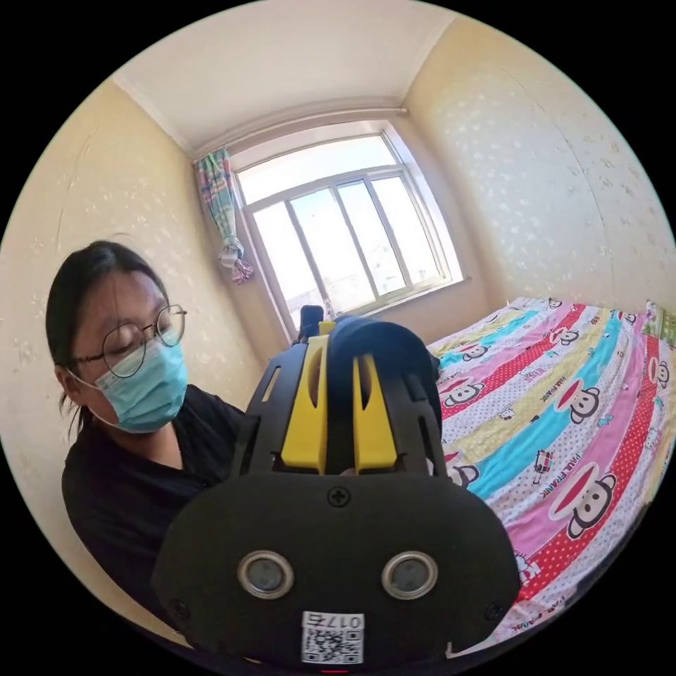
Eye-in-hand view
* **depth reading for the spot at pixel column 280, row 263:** 7 ft
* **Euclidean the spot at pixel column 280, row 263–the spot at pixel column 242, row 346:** 3 ft
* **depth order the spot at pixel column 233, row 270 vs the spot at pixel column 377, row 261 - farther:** the spot at pixel column 377, row 261
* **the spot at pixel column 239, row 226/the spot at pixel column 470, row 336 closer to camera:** the spot at pixel column 470, row 336
